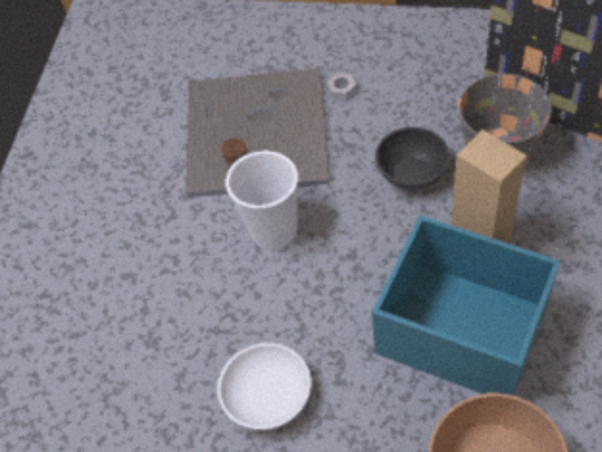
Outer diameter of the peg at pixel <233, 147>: 3.0 cm
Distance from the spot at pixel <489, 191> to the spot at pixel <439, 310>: 14.5 cm
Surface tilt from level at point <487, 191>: 90°
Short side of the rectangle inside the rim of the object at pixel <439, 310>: 11.3 cm
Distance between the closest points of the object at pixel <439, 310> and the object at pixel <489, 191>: 2.4 cm
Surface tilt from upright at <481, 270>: 0°
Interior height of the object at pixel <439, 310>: 8.4 cm
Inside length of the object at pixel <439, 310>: 13.8 cm
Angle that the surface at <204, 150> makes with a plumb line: 90°
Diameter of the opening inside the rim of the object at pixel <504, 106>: 9.9 cm
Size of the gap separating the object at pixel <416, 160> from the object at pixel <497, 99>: 2.1 cm
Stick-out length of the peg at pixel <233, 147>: 1.5 cm
